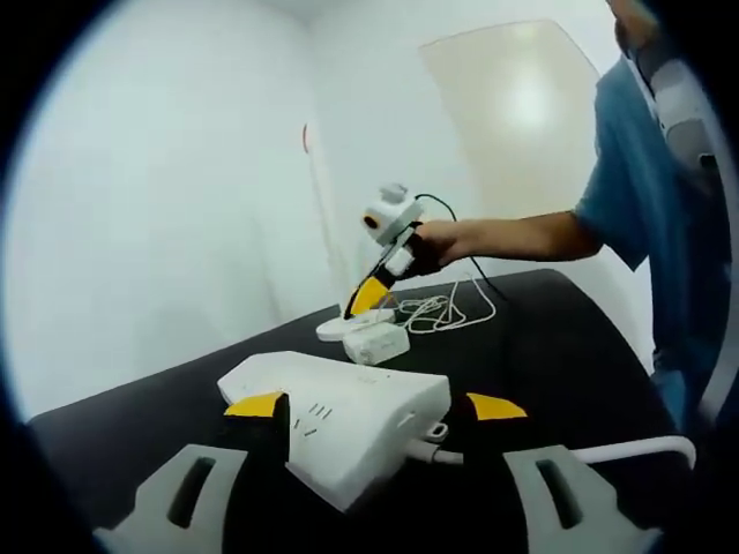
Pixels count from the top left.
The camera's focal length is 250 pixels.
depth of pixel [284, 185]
Estimated at 72.4 cm.

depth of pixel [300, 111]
Estimated at 81.0 cm.

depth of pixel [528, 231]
Estimated at 29.5 cm.

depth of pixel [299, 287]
Estimated at 73.2 cm.

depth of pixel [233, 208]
Estimated at 56.3 cm.

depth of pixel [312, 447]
Estimated at 9.5 cm.

